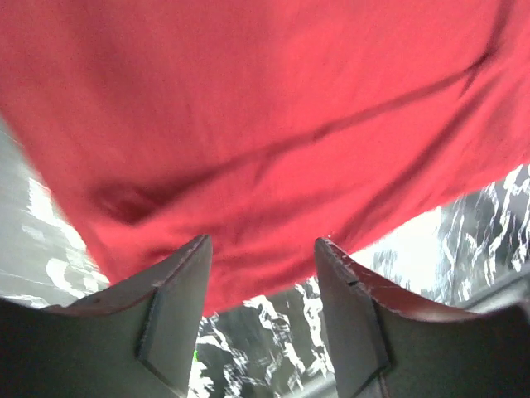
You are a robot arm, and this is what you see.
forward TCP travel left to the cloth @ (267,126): 111 mm
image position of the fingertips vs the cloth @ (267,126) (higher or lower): lower
